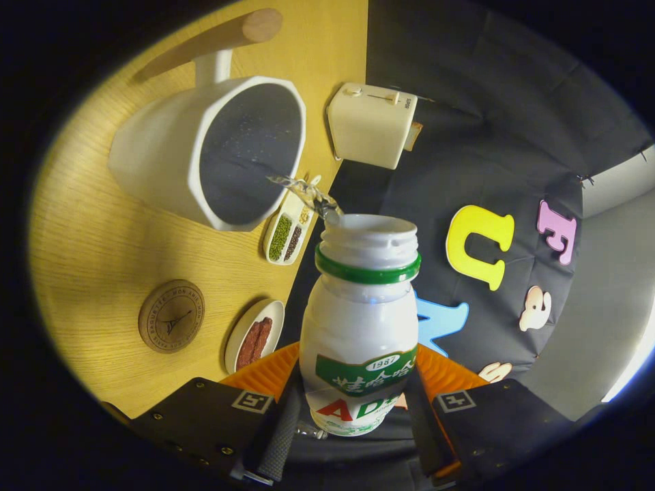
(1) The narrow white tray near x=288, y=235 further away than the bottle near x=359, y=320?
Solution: Yes
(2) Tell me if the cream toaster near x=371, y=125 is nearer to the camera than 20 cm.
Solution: No
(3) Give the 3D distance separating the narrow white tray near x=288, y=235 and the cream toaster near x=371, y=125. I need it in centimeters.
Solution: 29.7 cm
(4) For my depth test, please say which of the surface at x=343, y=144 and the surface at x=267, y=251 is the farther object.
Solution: The surface at x=343, y=144
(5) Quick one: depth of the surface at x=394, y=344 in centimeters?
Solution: 8.0 cm
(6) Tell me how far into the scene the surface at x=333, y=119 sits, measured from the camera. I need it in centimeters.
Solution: 38.8 cm
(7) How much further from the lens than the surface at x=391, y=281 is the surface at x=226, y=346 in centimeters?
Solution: 23.0 cm
